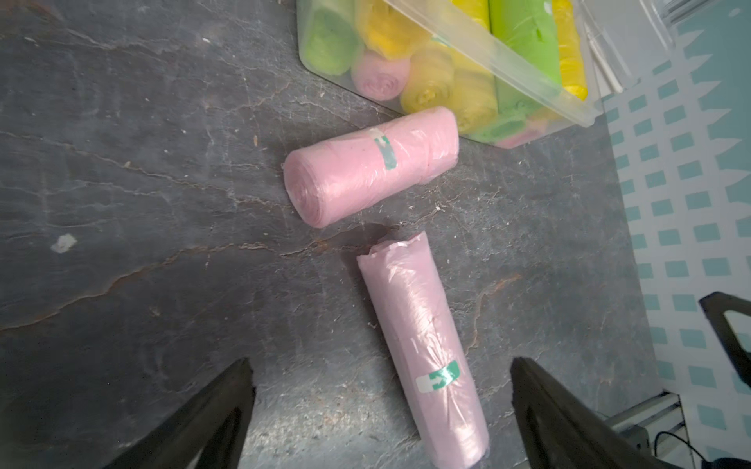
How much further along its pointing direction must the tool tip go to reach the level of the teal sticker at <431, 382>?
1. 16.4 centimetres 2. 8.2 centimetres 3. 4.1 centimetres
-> 3
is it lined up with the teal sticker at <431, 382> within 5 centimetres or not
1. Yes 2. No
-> 2
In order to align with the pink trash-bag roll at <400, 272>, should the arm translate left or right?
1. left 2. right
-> 2
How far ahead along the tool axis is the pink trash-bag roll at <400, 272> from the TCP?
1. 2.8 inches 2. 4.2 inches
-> 1
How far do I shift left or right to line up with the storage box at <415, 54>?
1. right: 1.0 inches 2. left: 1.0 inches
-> 1
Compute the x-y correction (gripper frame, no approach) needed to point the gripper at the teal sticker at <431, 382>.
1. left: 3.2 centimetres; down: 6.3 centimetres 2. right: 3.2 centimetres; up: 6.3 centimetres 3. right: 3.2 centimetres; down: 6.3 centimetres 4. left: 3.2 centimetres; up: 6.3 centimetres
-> 3
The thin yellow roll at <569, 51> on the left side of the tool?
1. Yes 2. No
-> 2
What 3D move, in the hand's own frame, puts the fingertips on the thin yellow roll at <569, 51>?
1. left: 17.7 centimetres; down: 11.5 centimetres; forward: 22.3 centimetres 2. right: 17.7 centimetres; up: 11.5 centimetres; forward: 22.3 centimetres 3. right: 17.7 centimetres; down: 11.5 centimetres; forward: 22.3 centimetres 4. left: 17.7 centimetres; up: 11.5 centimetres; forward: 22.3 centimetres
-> 2
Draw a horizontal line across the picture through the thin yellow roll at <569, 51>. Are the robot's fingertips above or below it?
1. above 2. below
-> 2
